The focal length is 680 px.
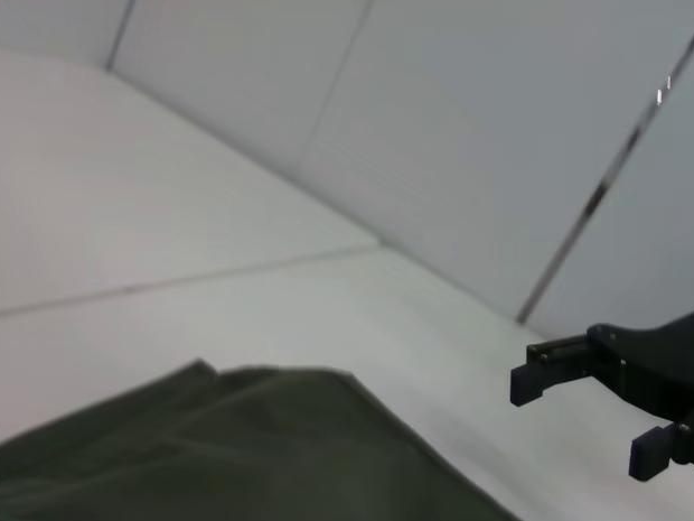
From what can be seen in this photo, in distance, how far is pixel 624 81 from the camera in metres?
0.792

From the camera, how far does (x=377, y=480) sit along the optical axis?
40.6 centimetres

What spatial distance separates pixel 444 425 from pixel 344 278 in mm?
236

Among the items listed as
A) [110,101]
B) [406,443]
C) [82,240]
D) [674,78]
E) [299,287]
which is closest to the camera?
[406,443]

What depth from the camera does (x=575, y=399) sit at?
27.34 inches

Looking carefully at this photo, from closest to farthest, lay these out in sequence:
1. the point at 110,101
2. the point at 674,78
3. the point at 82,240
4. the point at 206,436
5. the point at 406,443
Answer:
the point at 206,436 → the point at 406,443 → the point at 82,240 → the point at 674,78 → the point at 110,101

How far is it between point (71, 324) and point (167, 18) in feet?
2.571

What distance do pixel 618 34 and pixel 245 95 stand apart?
522mm

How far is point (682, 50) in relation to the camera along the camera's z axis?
0.763 m

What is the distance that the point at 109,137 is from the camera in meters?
0.779

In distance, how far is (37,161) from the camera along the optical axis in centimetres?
62.5

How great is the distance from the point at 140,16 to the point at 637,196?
0.794 metres

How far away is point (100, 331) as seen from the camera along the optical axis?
43.0 centimetres

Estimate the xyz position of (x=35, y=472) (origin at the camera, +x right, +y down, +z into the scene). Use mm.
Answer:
(-140, 96, 309)

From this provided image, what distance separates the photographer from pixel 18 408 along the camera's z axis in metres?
0.340

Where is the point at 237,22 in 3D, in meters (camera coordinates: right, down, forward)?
(-0.163, -0.354, 1.025)

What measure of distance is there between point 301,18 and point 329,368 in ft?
2.065

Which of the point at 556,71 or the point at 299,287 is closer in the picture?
the point at 299,287

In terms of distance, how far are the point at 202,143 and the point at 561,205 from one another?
1.568 feet

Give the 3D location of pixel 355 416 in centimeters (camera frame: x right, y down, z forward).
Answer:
(0.6, 10.3, 45.3)

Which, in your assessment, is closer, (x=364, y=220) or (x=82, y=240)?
(x=82, y=240)

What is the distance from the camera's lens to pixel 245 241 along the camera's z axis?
0.681 meters

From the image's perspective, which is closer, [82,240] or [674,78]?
[82,240]
